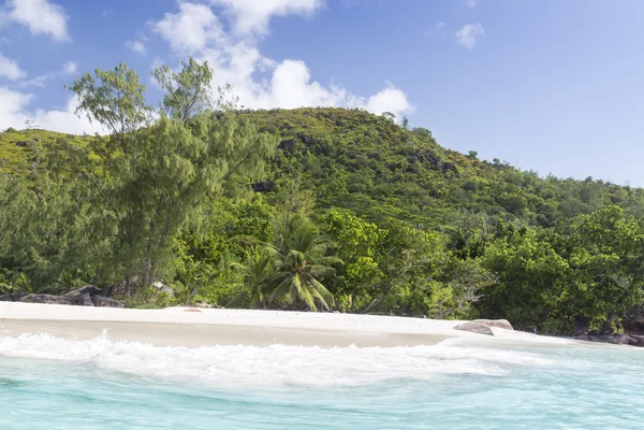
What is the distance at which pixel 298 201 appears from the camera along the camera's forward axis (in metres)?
49.4

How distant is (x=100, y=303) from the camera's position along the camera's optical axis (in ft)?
60.8

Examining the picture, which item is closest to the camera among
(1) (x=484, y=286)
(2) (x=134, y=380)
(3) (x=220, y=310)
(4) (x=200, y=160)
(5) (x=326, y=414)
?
(5) (x=326, y=414)

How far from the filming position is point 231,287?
25.1 m

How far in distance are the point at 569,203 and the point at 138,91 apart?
76.3 meters

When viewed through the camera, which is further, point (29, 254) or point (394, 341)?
point (29, 254)

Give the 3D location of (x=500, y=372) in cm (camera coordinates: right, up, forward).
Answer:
(309, -272, 827)

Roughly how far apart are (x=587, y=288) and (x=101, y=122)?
23.3 metres

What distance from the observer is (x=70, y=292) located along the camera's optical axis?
803 inches

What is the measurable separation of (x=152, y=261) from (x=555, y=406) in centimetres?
1820

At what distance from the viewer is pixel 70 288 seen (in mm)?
23062

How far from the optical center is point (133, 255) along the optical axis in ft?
66.6

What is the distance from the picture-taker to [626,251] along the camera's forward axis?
23.0 m

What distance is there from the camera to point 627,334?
867 inches

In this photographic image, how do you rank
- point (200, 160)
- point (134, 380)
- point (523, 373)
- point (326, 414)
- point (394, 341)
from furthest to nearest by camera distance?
point (200, 160)
point (394, 341)
point (523, 373)
point (134, 380)
point (326, 414)

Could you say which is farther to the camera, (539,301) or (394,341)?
(539,301)

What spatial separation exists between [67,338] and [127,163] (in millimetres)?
12689

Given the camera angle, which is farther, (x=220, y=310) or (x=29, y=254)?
(x=29, y=254)

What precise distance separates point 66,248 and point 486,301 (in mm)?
23168

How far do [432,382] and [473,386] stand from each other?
587mm

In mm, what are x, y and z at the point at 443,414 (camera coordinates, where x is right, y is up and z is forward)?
(1333, -2179, 5238)

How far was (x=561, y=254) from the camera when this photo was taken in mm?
26031

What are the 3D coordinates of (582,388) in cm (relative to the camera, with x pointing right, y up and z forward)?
(402, -268, 739)
